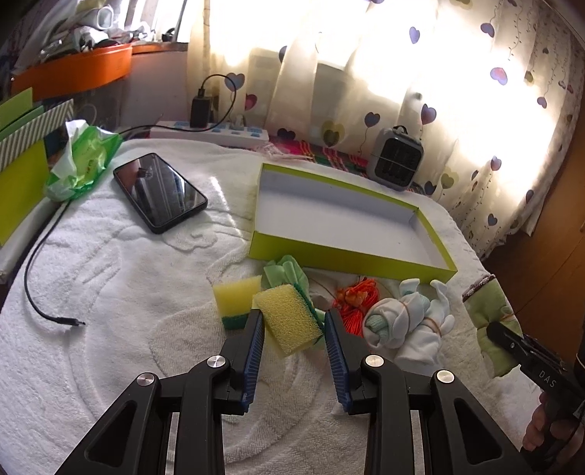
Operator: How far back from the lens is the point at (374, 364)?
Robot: 6.8 centimetres
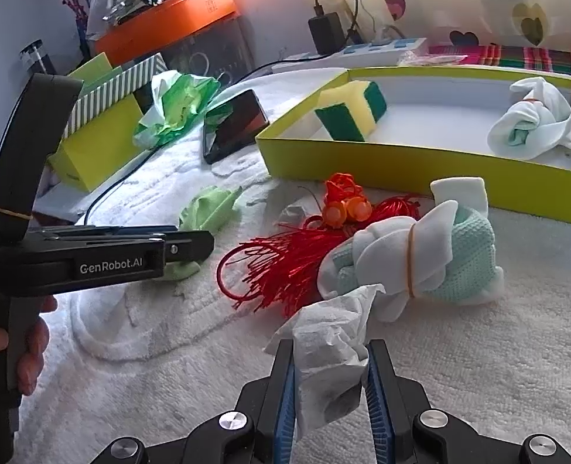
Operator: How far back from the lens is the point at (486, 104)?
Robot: 26.0 centimetres
